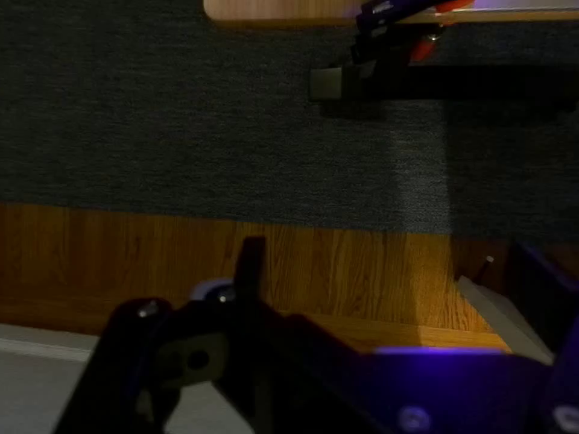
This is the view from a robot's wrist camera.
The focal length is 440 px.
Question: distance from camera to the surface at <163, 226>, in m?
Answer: 1.321 m

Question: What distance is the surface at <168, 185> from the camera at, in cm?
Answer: 122.9 cm

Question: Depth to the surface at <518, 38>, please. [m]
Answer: 1.035 m

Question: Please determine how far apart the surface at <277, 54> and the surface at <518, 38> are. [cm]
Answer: 58.2 cm

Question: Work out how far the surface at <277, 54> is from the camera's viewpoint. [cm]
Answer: 113.1 cm

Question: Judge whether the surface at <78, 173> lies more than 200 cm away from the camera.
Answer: Nope

